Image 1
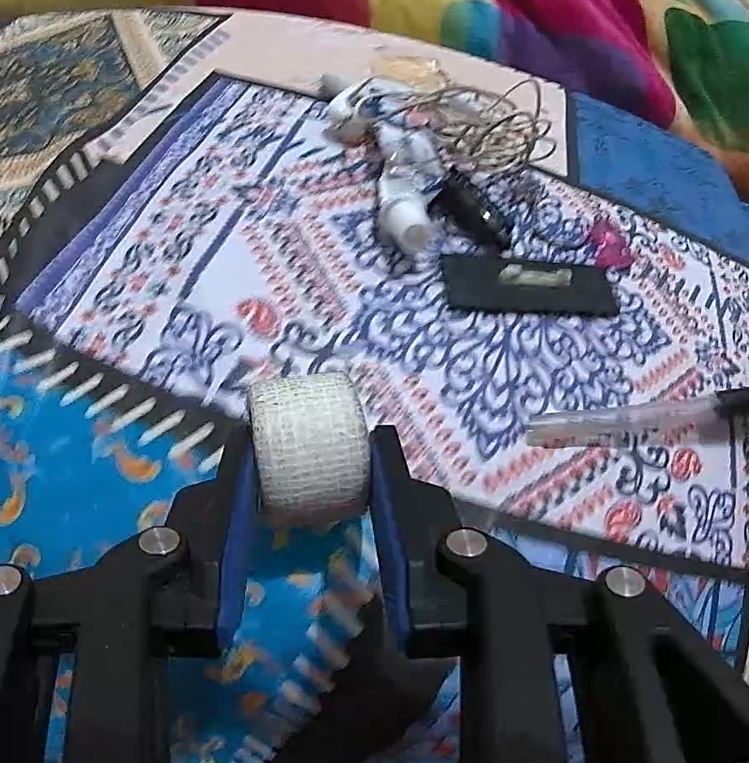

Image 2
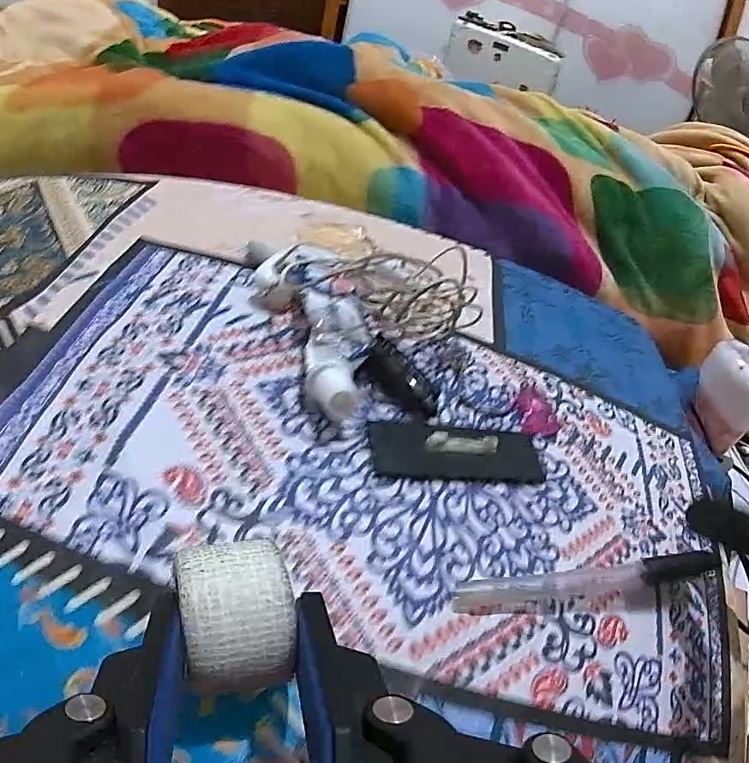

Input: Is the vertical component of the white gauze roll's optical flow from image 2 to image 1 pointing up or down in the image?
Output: Up
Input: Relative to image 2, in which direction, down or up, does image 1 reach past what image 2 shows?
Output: Down
